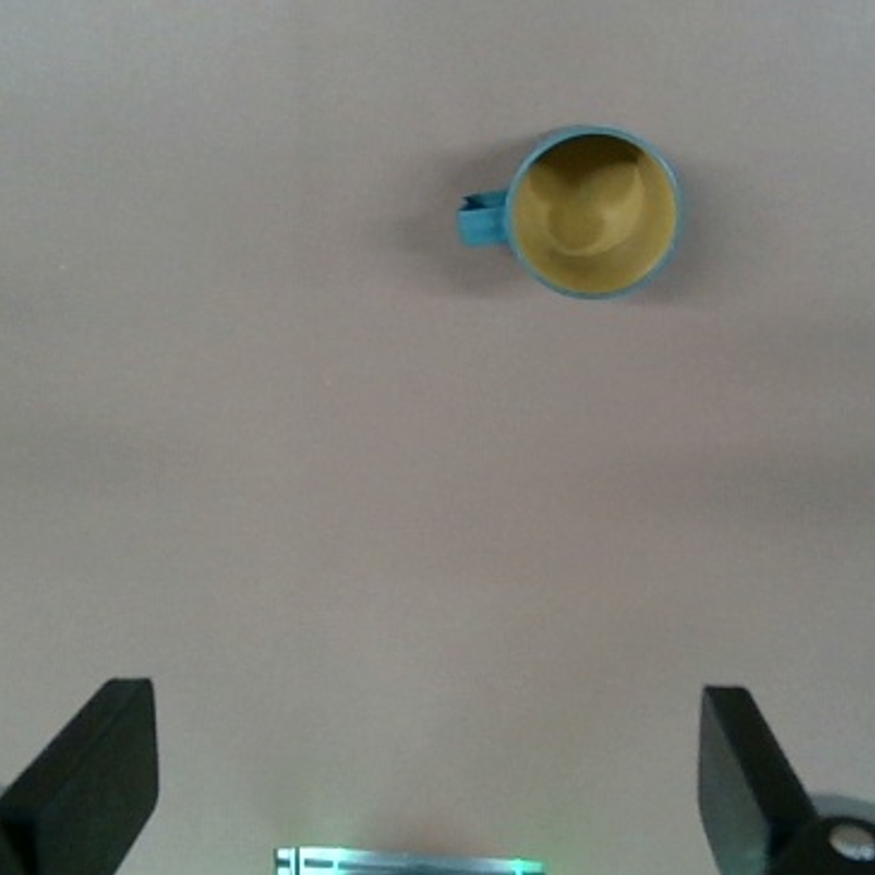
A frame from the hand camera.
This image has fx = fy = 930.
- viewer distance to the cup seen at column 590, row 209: 53.1 centimeters
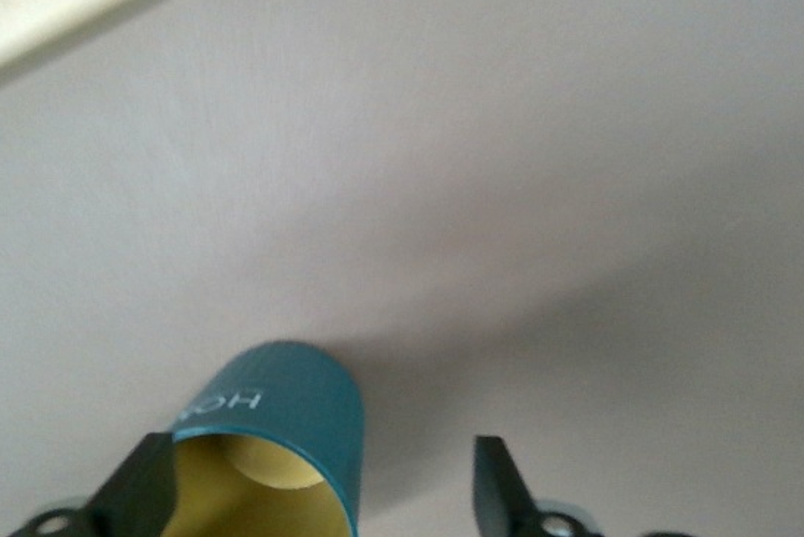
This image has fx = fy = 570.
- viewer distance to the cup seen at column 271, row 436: 17.7 centimeters
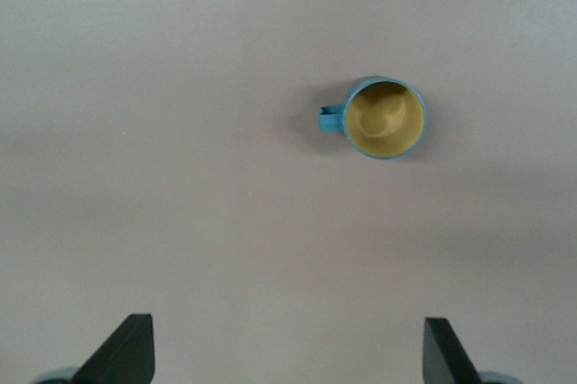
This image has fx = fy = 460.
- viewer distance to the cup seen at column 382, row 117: 55.0 centimeters
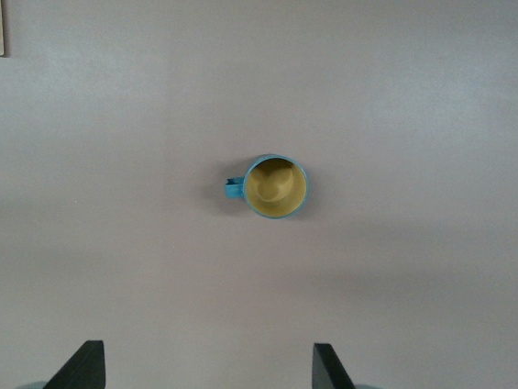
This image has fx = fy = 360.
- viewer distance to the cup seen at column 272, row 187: 54.7 centimeters
